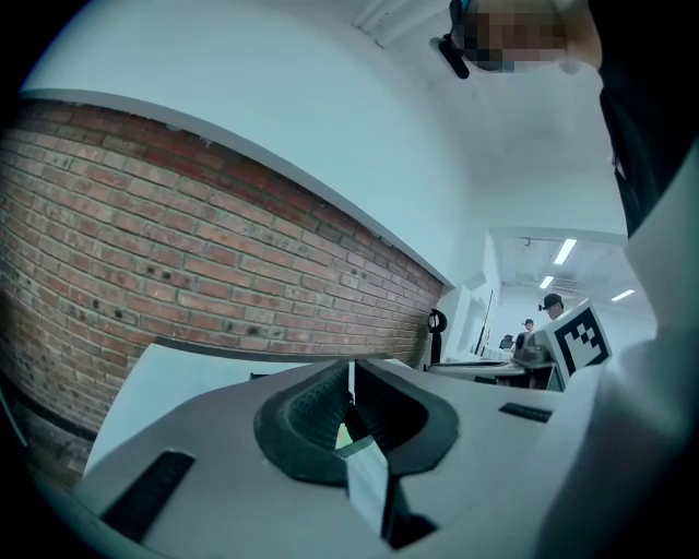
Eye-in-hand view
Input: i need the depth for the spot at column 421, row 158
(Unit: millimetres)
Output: 843 millimetres, roughly.
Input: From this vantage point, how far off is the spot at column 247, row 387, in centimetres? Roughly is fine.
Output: It's roughly 7 centimetres from the lens.
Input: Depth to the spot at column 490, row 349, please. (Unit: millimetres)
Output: The camera is 2703 millimetres from the spot at column 490, row 349.
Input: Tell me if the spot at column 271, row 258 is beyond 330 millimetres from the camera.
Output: yes
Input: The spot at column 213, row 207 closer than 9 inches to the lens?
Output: no
